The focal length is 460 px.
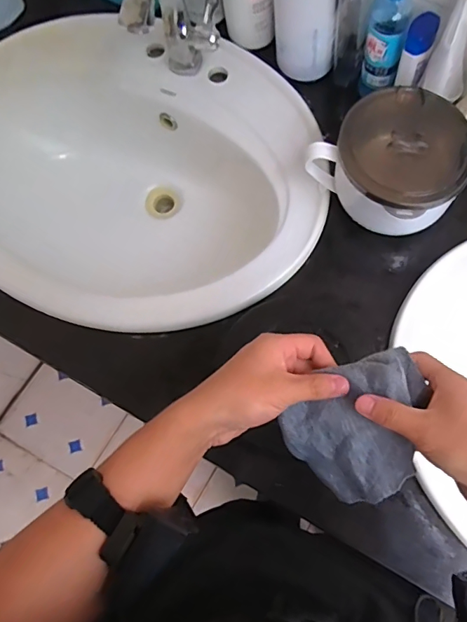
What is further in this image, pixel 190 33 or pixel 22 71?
pixel 22 71

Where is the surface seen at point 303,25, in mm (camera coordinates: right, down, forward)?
(90, -348, 584)

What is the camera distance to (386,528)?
47.9 centimetres

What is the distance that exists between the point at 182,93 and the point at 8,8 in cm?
29.4

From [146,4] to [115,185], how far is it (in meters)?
0.27

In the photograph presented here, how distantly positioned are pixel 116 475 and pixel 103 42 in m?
0.62

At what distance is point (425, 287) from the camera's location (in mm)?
543

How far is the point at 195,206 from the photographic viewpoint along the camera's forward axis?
2.503ft

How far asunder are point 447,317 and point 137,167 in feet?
1.70

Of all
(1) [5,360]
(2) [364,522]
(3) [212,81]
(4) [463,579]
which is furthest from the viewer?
(1) [5,360]

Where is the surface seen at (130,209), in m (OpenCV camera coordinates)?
(-0.159, -0.158, 0.778)

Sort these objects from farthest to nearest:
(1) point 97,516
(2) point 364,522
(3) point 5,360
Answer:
(3) point 5,360, (2) point 364,522, (1) point 97,516

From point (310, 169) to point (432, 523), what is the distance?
0.43 metres

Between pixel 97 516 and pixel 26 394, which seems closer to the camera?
pixel 97 516

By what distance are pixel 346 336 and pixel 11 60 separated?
62.1 cm

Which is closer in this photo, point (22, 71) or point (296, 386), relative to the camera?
point (296, 386)

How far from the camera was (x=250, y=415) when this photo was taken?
350 mm

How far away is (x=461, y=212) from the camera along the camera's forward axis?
572 millimetres

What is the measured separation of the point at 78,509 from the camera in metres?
0.33

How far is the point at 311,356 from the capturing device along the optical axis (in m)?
0.38

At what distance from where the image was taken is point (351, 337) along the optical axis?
521 millimetres

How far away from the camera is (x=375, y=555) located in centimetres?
47.1

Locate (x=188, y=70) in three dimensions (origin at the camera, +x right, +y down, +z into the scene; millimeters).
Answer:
(-57, -331, 678)
